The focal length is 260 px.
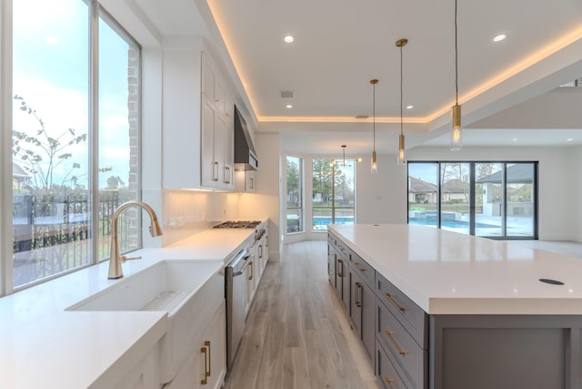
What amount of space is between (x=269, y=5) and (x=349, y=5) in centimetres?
69

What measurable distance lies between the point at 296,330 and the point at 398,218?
6564 millimetres

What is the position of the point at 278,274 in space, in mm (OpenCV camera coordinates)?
(-213, 1386, 4473)

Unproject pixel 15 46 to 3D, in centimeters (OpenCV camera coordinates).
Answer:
(-132, -71, 124)

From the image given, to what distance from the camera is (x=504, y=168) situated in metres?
8.11

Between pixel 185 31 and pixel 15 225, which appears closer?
pixel 15 225

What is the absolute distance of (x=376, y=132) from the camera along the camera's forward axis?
545 cm

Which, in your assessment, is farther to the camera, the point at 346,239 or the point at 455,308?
the point at 346,239

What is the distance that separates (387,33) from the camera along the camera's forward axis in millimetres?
2588

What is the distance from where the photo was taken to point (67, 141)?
1544 mm

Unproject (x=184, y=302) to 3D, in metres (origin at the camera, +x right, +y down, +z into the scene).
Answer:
(-0.47, 0.47, 1.13)

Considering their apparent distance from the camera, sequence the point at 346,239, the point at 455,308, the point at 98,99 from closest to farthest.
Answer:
1. the point at 455,308
2. the point at 98,99
3. the point at 346,239

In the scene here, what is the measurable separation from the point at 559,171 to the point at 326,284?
8890mm

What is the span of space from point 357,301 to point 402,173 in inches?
271

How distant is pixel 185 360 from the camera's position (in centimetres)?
118

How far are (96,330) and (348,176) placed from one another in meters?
7.99

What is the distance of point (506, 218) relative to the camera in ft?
26.6

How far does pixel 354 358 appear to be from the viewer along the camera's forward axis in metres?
2.19

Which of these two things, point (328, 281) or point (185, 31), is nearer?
point (185, 31)

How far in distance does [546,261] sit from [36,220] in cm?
299

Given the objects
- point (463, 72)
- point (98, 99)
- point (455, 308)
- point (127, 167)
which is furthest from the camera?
point (463, 72)

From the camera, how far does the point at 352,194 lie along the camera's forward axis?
27.5 ft

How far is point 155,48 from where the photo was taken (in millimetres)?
2252
